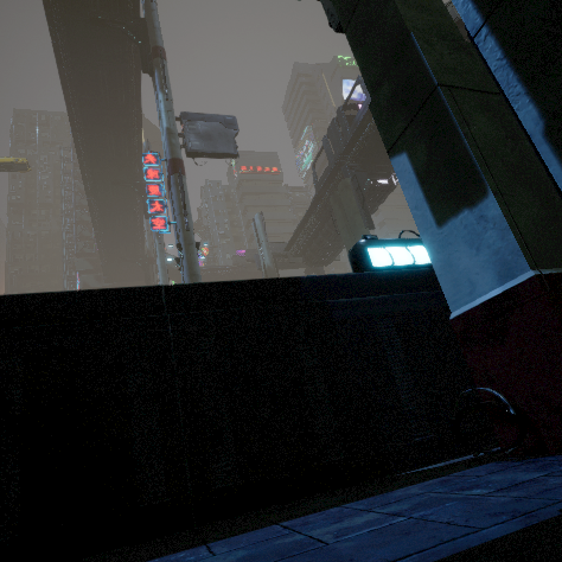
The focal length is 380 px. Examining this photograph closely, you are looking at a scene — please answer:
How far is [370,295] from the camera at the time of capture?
4.13 m

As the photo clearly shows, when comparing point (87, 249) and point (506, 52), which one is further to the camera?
point (87, 249)

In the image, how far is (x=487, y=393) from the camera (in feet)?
9.58

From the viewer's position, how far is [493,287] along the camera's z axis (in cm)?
290

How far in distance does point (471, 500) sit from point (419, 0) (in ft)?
14.5

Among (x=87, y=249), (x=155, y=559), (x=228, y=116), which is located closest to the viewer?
(x=155, y=559)

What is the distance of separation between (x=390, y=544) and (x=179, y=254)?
19.8m

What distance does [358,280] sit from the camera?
164 inches

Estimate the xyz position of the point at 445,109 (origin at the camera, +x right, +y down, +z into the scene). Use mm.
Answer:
(1324, -1373, 3279)

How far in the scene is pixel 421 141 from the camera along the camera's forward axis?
3534 millimetres

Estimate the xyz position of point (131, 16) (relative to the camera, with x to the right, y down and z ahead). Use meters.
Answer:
(-10.14, -17.62, 26.51)

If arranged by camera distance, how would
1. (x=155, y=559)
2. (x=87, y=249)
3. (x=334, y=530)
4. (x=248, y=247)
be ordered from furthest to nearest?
1. (x=248, y=247)
2. (x=87, y=249)
3. (x=155, y=559)
4. (x=334, y=530)

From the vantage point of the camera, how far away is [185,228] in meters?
19.2

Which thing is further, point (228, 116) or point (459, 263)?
point (228, 116)

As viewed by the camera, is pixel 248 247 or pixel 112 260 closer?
pixel 112 260

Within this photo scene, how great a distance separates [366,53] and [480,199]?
231 cm

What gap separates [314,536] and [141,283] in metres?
62.6

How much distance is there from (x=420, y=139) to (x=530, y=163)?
0.88 metres

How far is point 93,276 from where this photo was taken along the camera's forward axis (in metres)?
57.0

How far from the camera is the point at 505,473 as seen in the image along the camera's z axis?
2233mm

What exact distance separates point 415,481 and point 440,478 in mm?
169

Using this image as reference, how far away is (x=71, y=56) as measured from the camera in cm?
2779

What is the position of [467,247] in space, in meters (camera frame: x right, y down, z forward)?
(1.46, -0.25, 3.10)
